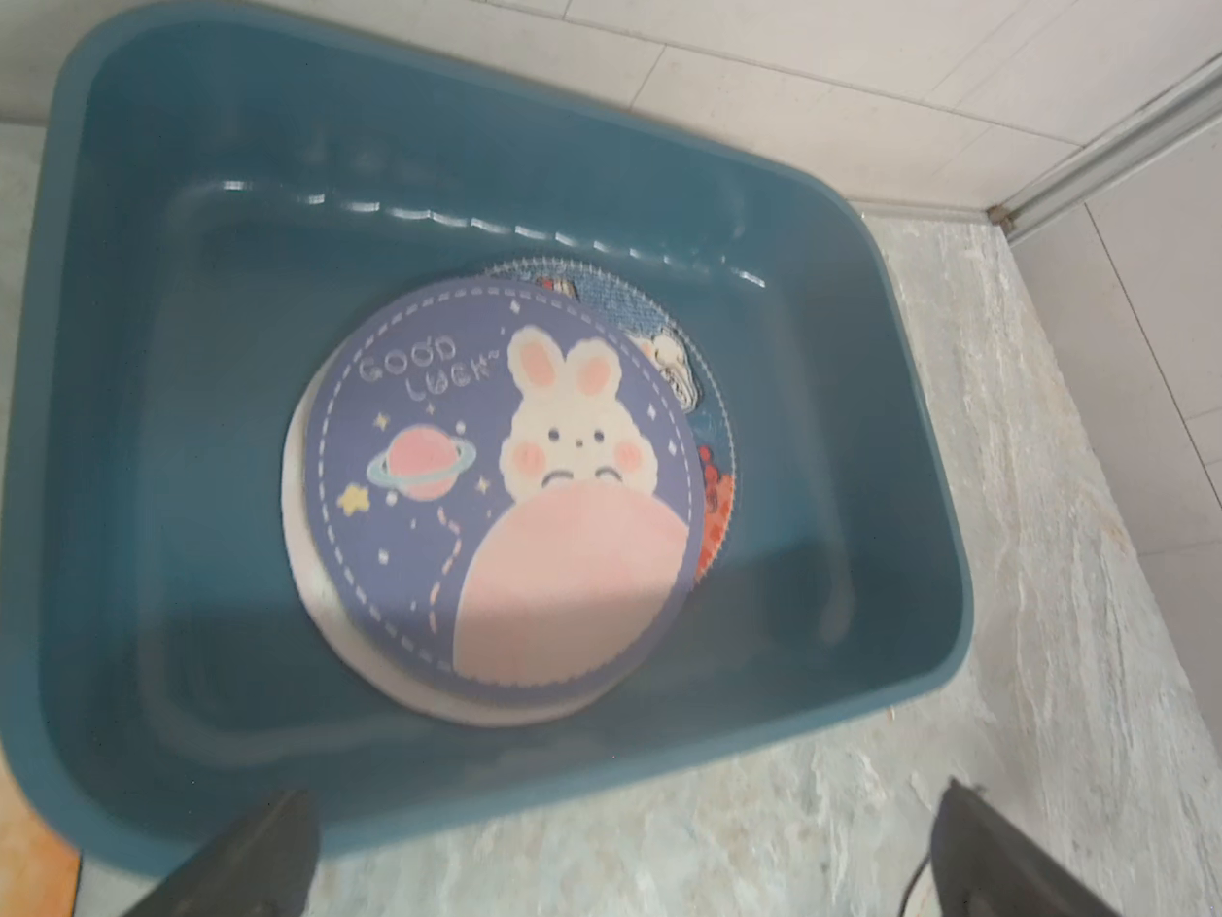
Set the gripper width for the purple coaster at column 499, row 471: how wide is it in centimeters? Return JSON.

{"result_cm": 17.0}

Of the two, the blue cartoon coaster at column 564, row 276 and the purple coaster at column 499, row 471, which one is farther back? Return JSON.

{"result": "blue cartoon coaster"}

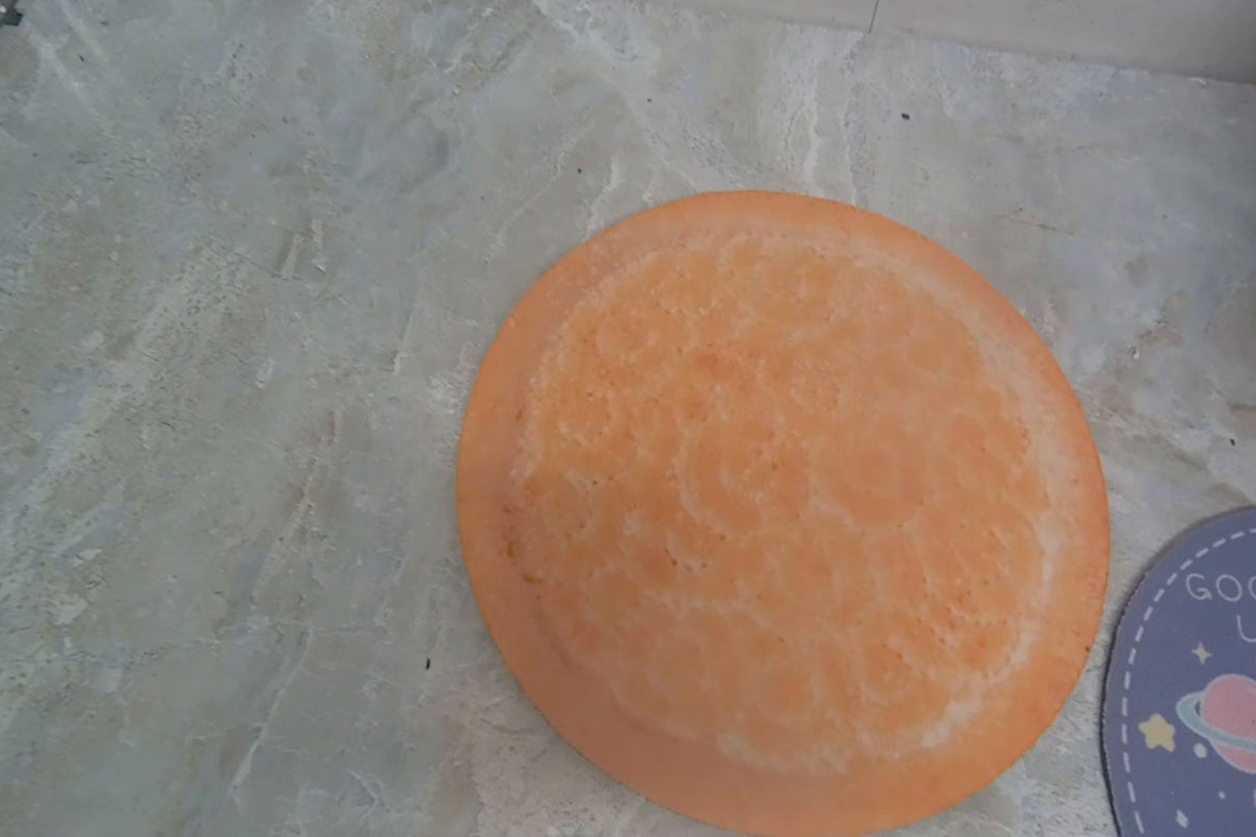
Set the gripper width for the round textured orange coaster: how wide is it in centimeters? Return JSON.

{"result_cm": 21.2}

